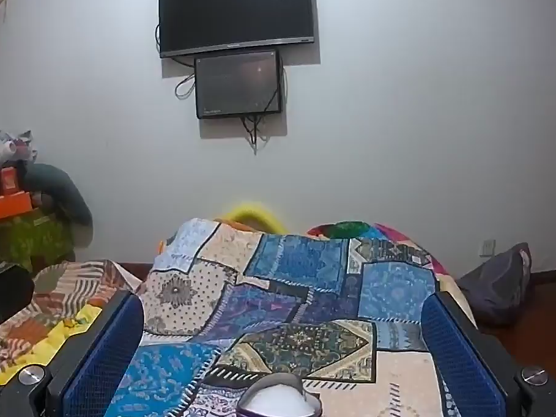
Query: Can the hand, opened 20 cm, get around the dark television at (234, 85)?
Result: No.
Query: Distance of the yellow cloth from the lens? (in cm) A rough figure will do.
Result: 65 cm.
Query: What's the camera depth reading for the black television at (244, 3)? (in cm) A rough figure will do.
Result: 156 cm.
